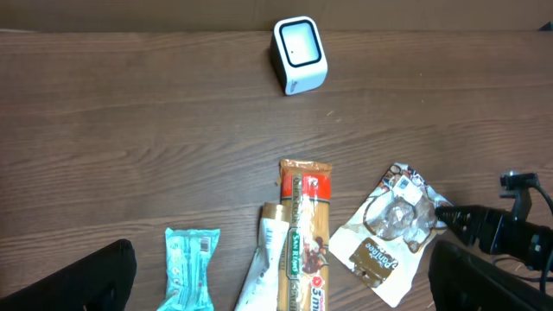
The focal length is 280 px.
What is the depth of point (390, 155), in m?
0.580
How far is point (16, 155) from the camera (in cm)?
45.8
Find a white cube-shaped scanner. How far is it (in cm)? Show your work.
Location: (298, 60)
Endpoints: (286, 19), (307, 90)
Size in pixels = √((307 - 286)² + (90 - 19)²) = 74 px
Real size ≈ 13.9 cm
Distance = focal length · real size / size in pixels = 280 · 13.9 / 74 = 52.6 cm
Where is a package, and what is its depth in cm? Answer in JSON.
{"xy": [304, 174], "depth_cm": 50.5}
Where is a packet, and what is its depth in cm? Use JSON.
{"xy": [191, 244], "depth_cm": 43.3}
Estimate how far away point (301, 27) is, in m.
0.531
